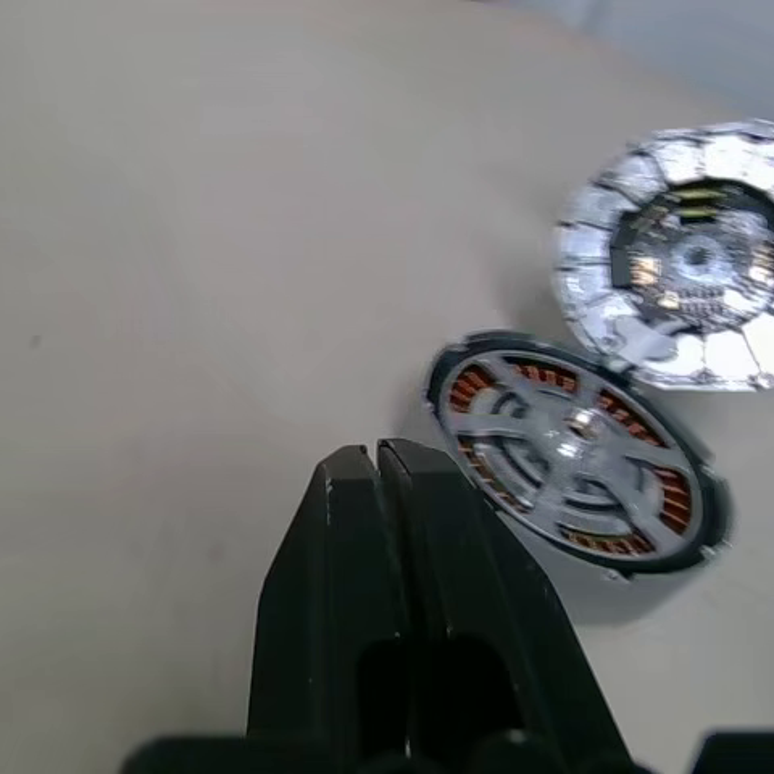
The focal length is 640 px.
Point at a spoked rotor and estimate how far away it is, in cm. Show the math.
Pixel: (573, 457)
Opposite edges: (454, 346), (693, 564)
Size in the image = sqrt((693 - 454)**2 + (564 - 346)**2) = 323 px
True size ~ 8.4 cm
Distance = focal length * true size / size in the image = 640 * 8.4 / 323 = 16.6 cm
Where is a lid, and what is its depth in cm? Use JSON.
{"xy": [690, 260], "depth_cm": 19.6}
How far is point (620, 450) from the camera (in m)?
0.182
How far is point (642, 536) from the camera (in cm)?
16.1
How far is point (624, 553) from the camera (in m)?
0.157
